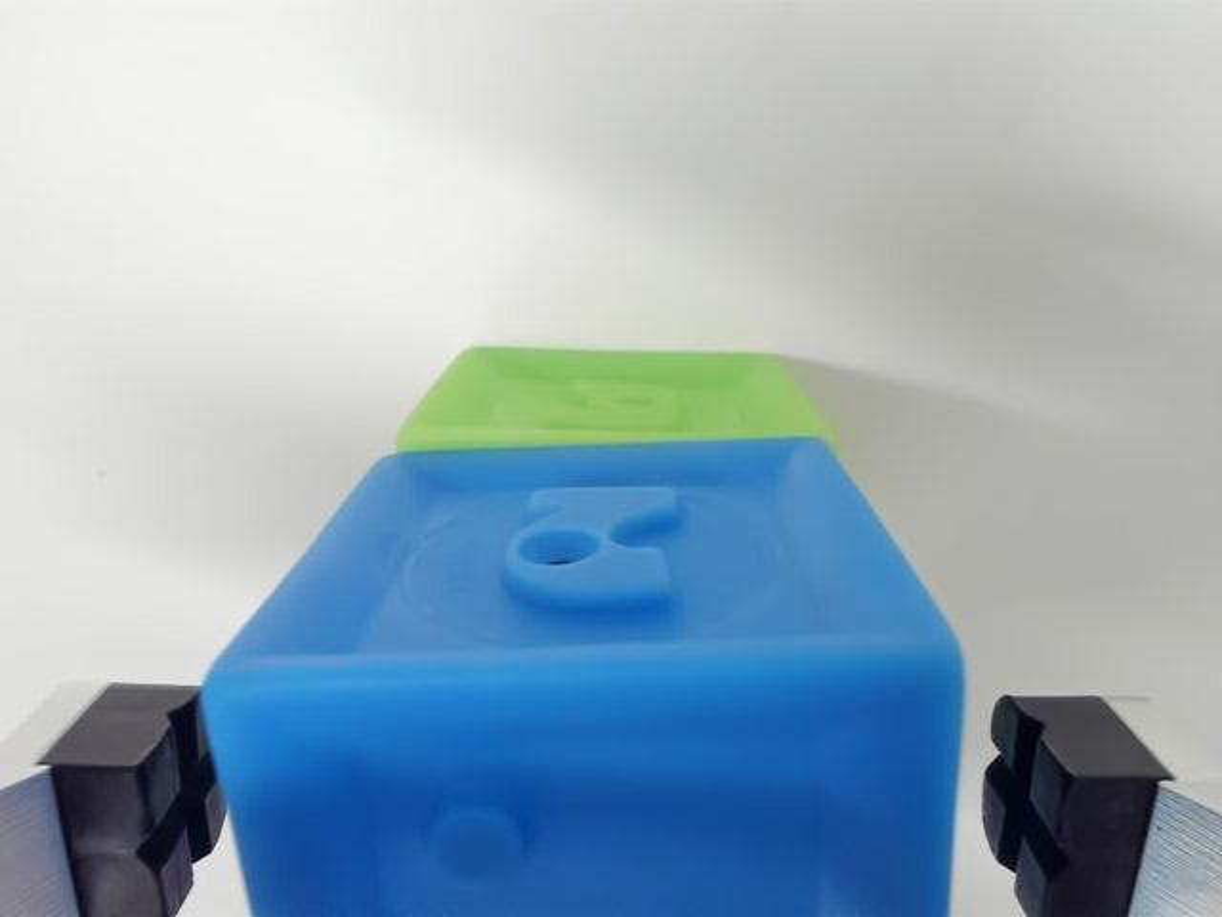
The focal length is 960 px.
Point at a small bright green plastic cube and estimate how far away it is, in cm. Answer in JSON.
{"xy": [503, 396], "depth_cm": 14.2}
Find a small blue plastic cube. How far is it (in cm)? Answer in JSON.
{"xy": [596, 679], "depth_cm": 7.0}
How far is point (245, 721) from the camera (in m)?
0.068
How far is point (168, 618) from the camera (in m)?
0.183
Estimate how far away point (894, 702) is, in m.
0.070
